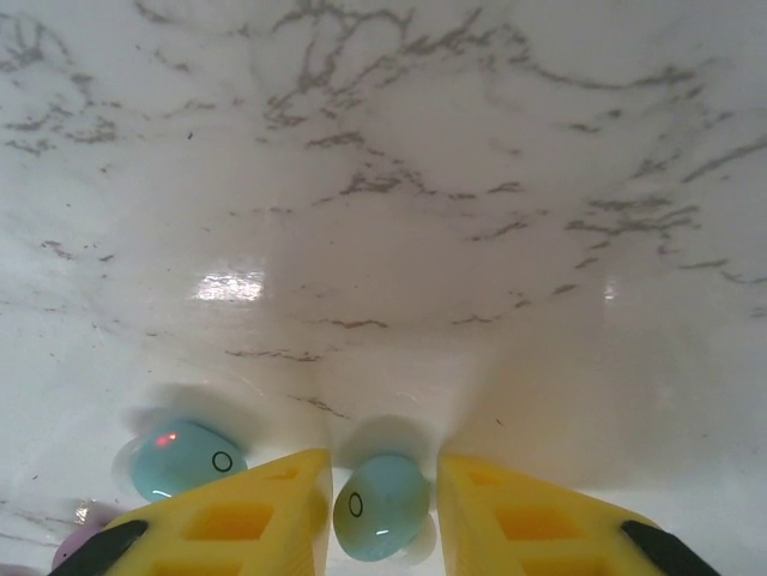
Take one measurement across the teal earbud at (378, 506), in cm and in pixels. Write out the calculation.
Actual size ≈ 1.6 cm
Endpoints: (341, 488), (421, 528)
Apparent size = √((421 - 341)² + (528 - 488)²) = 89 px
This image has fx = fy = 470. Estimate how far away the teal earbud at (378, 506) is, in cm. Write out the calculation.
Depth = focal length · actual size / apparent size = 470 · 1.6 / 89 = 8.4 cm
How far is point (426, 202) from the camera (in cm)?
6.1
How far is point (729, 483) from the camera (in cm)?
8.2
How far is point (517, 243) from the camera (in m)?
0.06
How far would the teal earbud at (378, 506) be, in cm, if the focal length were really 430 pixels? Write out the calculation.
Depth = focal length · actual size / apparent size = 430 · 1.6 / 89 = 7.7 cm
